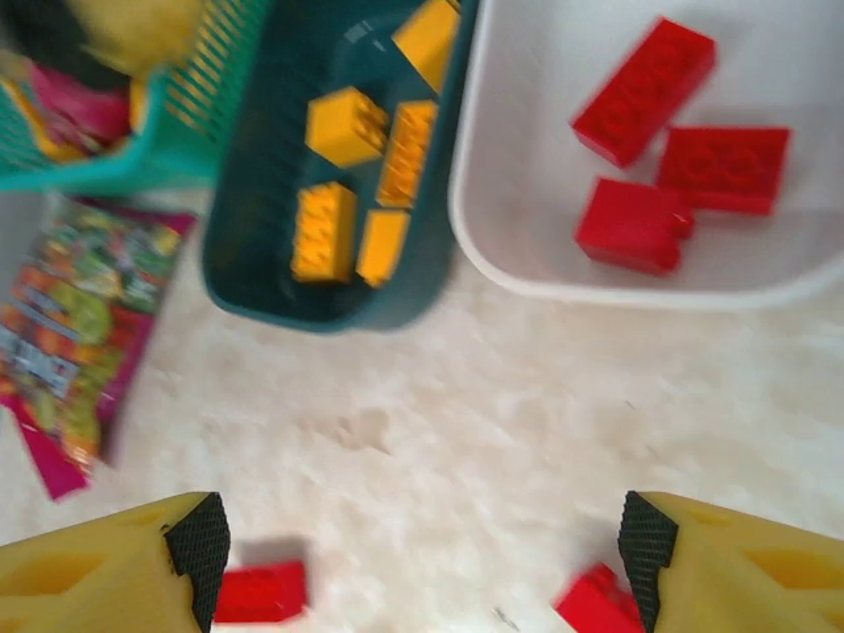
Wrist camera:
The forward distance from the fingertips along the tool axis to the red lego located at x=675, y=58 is 19.9 cm.
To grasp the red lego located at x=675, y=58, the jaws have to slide right.
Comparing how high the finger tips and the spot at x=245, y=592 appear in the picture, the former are higher.
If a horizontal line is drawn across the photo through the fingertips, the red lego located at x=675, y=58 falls above it.
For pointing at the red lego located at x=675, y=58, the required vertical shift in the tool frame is up.
